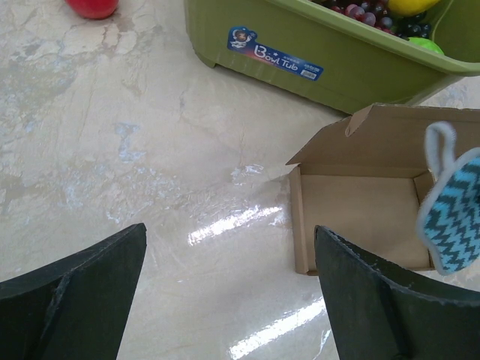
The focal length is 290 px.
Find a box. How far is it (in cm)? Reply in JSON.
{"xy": [361, 180], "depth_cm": 41.6}
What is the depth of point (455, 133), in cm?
26.9
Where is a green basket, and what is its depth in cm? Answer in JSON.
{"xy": [370, 67], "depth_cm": 31.8}
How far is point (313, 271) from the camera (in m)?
0.355
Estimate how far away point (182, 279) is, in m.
0.336
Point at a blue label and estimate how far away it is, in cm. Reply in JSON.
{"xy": [242, 43], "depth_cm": 34.4}
